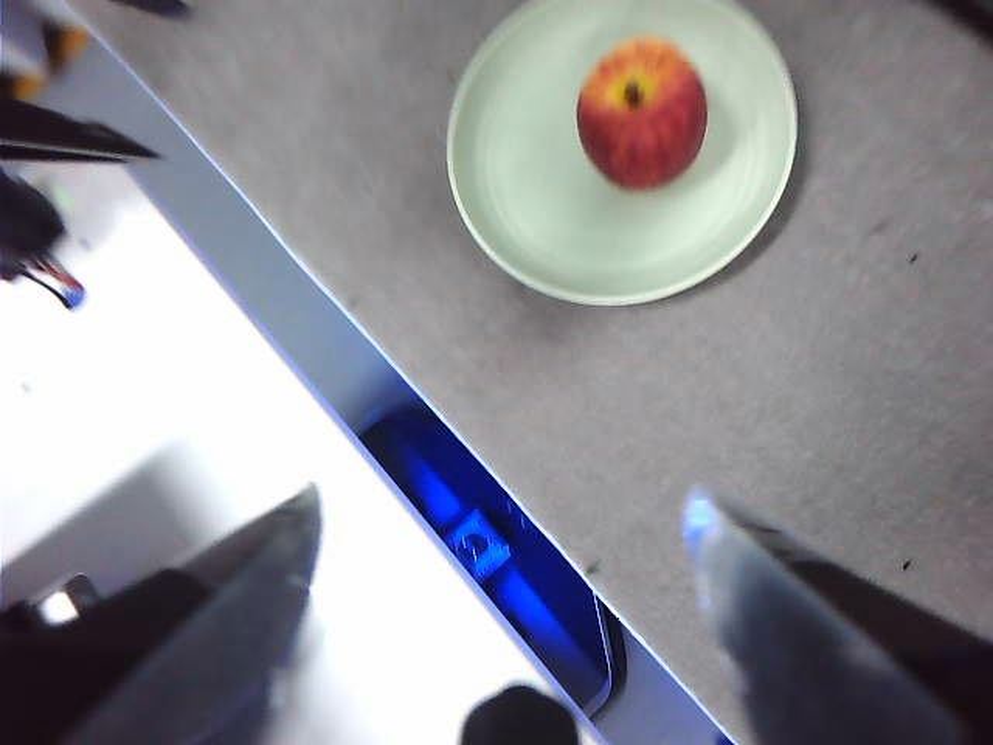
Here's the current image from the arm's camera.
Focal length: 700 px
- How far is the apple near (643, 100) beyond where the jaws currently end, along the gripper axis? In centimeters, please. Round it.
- Estimated 27 cm.
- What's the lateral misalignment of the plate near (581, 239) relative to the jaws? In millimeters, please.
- 45 mm to the right, more or less.
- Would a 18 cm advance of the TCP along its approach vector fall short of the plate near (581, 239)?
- yes
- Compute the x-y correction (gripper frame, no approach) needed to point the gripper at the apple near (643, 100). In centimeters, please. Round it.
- Shift 7 cm to the right and 7 cm up.
